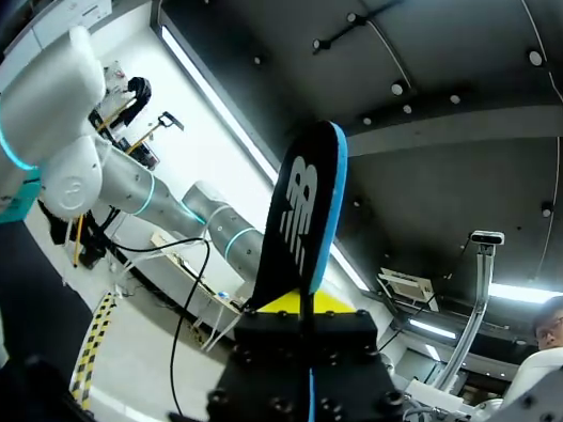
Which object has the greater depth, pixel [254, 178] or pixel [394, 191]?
pixel [254, 178]

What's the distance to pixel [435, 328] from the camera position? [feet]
10.9 ft

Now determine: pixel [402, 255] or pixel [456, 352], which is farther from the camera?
pixel [402, 255]

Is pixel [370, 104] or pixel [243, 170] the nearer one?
pixel [370, 104]

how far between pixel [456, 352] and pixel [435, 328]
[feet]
14.5 ft

